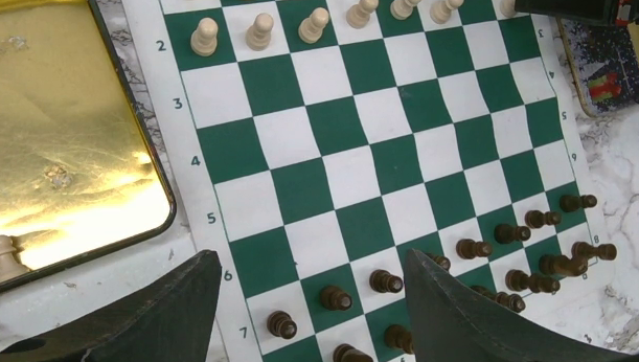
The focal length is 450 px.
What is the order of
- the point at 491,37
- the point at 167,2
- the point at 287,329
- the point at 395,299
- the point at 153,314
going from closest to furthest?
1. the point at 153,314
2. the point at 287,329
3. the point at 167,2
4. the point at 395,299
5. the point at 491,37

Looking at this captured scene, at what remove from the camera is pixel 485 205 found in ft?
1.15

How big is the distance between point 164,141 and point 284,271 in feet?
0.36

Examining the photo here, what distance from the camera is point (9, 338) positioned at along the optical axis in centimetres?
24.1

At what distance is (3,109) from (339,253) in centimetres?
21.2

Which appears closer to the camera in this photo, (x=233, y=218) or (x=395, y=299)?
(x=233, y=218)

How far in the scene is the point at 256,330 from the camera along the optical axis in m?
0.28

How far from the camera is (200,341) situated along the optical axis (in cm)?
12.4

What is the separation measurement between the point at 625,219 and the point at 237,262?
351 mm

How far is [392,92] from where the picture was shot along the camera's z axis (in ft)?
1.10

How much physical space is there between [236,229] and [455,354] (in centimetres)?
21.3

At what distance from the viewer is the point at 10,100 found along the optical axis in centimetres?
25.3

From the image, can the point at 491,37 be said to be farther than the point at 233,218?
Yes

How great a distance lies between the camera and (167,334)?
0.10 meters

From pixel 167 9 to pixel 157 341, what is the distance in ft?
0.82

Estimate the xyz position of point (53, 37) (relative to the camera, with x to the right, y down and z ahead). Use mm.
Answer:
(-151, -81, 264)

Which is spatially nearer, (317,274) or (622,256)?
(317,274)

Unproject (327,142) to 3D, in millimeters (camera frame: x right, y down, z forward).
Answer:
(6, -26, 313)

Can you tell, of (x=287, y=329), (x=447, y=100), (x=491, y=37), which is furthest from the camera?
(x=491, y=37)

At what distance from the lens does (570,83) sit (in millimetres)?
396

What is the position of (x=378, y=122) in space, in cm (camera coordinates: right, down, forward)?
(4.2, -4.1, 32.7)

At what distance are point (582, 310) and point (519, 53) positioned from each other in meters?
0.22

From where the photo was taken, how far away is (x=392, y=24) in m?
0.34
